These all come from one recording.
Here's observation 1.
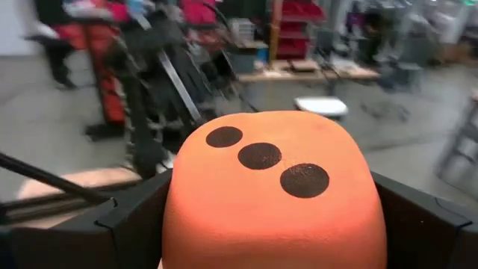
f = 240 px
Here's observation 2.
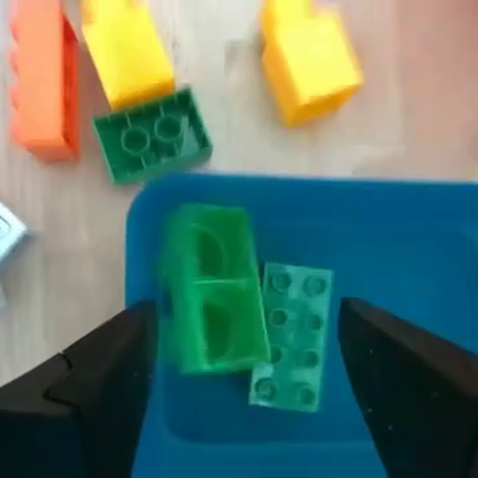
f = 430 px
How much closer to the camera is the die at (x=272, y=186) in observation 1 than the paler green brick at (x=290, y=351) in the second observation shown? 11.3 cm
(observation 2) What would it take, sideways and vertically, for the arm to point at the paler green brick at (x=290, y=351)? 2.7 cm to the right and 5.5 cm down
